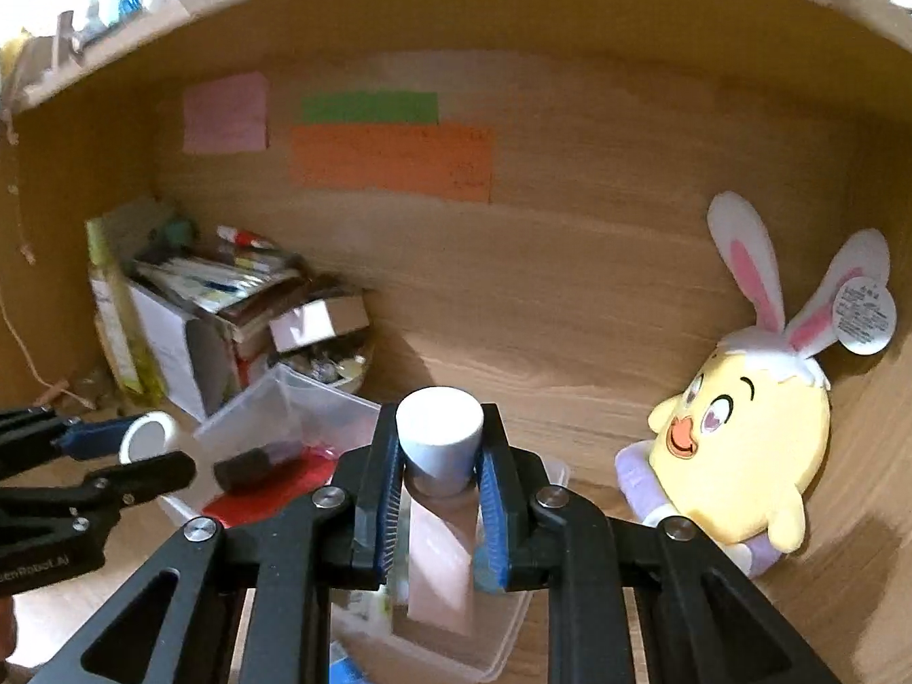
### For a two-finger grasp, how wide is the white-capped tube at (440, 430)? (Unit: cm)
The white-capped tube at (440, 430): about 1.9 cm.

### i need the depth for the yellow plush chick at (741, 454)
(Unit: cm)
The depth is 19.9 cm.

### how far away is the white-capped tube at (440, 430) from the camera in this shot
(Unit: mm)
101 mm from the camera.

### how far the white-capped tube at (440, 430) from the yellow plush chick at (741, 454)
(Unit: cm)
About 22.1 cm apart.

